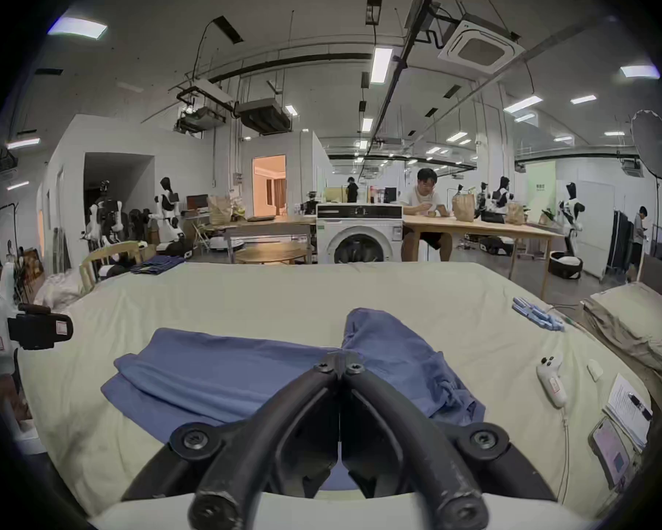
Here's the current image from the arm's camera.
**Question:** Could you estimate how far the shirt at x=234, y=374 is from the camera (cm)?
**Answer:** Roughly 32.2 centimeters

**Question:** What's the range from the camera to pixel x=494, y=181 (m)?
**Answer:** Roughly 4.498 meters

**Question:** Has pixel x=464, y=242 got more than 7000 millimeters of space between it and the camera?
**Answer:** No

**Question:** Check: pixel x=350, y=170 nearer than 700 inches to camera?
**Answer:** Yes

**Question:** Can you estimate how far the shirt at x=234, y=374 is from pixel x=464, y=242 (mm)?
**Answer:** Roughly 5029 millimeters

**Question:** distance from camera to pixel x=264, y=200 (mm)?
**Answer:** Roughly 6708 millimeters

